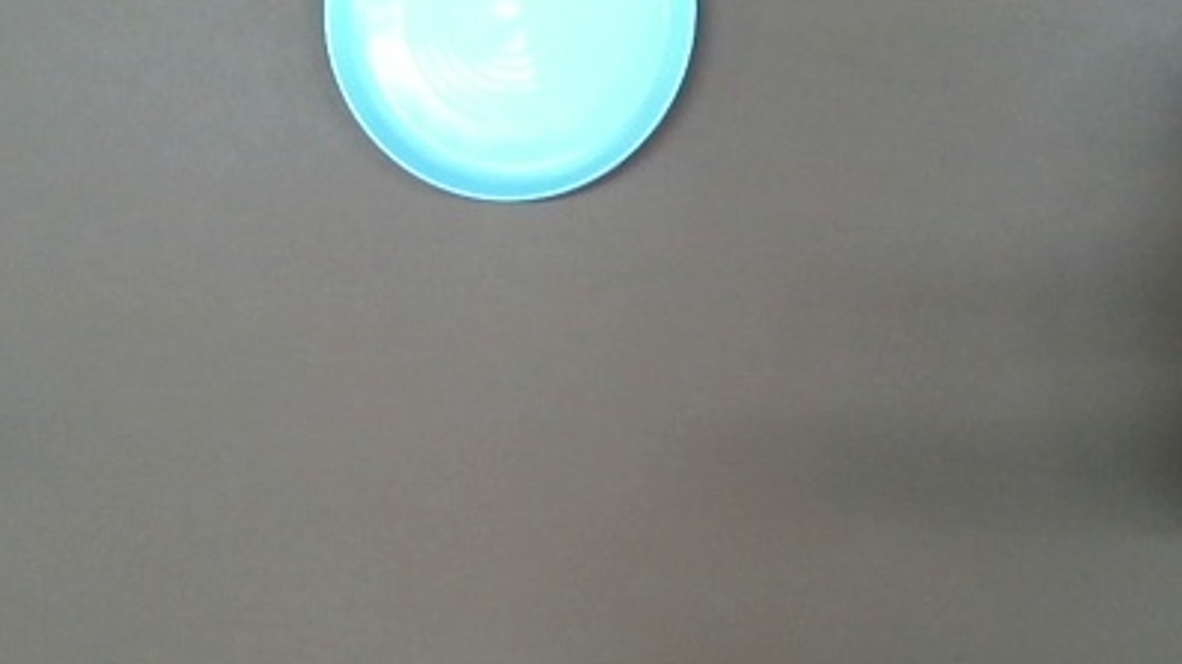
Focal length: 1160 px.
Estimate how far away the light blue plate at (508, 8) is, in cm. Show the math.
Actual span: about 18.4 cm
Opposite edges: (326, 8), (695, 8)
Span in the image = 695 - 326 = 369 px
Distance = focal length * actual span / span in the image = 1160 * 18.4 / 369 = 57.8 cm
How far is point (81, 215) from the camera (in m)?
0.62
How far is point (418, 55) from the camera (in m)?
0.59
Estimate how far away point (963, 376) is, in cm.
58.8
